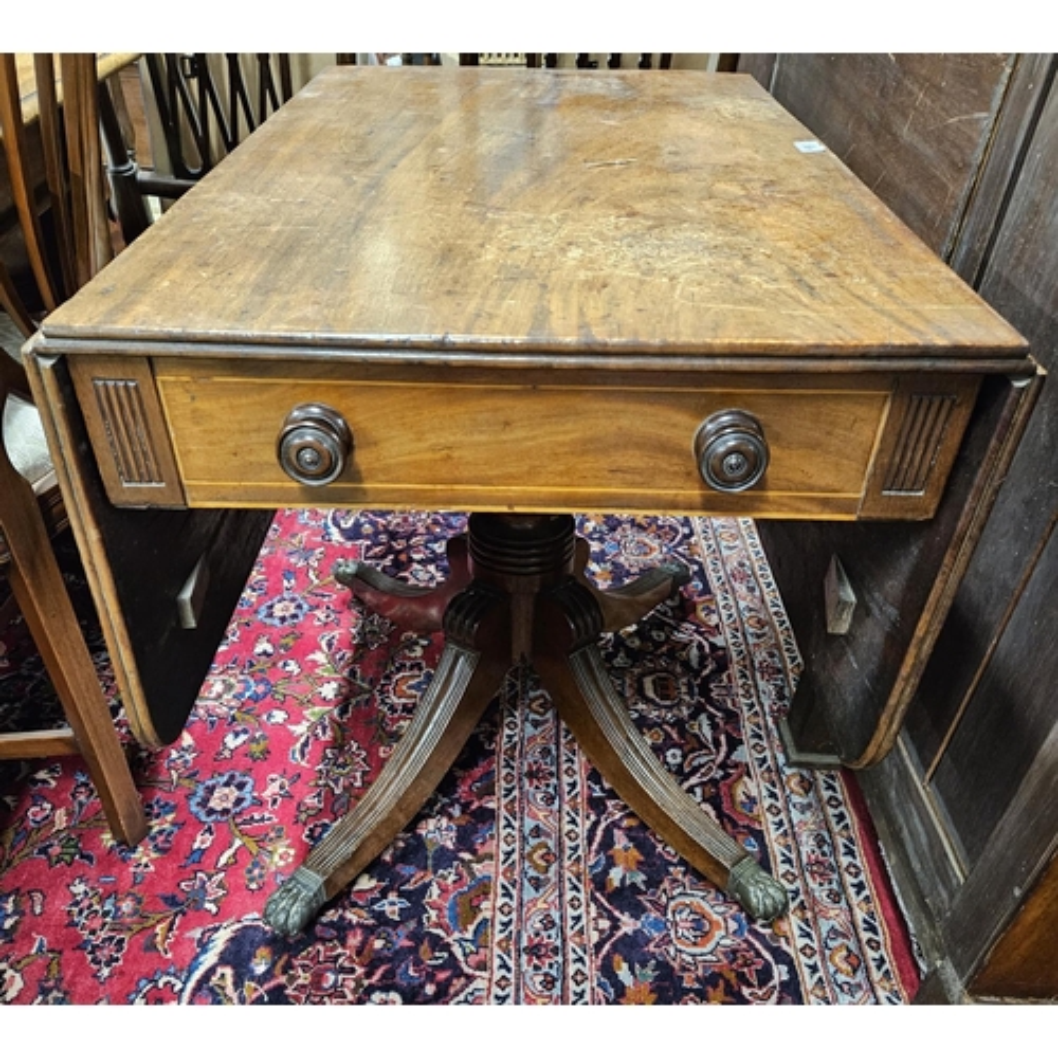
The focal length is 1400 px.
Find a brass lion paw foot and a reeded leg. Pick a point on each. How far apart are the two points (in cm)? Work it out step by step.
Brass lion paw foot: at (295, 902), depth: about 112.7 cm
Reeded leg: at (409, 758), depth: about 120.5 cm
Difference across the image: about 13.4 cm
Depth difference = 120.5 - 112.7 = 7.8 cm
Distance = sqrt(difference across the image^2 + depth difference^2) = sqrt(13.4^2 + 7.8^2) = 15.5 cm
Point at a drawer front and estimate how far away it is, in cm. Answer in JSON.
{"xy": [523, 441], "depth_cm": 85.2}
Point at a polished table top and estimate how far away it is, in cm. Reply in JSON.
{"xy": [521, 381], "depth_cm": 82.9}
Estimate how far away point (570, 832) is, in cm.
122.9
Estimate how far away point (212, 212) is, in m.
0.94
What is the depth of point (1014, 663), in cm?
100.7
